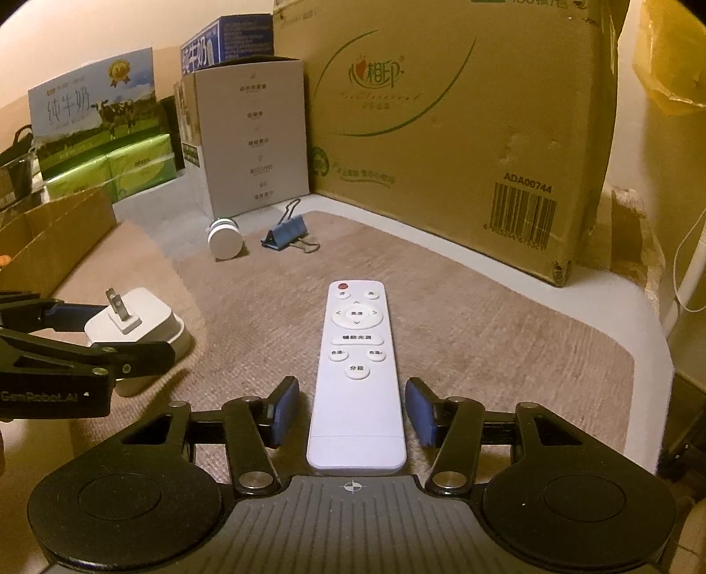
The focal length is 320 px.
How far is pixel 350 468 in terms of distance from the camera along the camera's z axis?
103 millimetres

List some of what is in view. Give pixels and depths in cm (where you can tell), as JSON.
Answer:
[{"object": "milk carton", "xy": [92, 110]}, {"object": "grey product box", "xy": [252, 141], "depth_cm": 32.6}]

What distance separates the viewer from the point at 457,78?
207 millimetres

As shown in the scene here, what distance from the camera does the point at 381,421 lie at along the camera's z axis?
0.386 ft

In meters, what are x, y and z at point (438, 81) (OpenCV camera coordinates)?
(0.071, -0.185, 0.221)

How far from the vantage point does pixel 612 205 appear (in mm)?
422

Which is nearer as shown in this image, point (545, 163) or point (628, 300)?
point (545, 163)

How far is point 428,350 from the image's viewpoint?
18.8 centimetres

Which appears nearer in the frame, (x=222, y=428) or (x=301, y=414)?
(x=222, y=428)

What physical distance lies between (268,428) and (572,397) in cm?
16.1

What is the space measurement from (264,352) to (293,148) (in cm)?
27.6

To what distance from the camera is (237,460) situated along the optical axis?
0.064 meters

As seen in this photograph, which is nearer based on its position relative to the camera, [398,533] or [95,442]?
[398,533]

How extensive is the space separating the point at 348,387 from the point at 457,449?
0.228ft

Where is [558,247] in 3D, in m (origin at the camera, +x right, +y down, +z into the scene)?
(0.161, -0.045, 0.219)

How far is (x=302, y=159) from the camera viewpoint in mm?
377

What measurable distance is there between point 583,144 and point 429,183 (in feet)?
0.479

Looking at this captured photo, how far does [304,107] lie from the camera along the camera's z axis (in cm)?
34.9
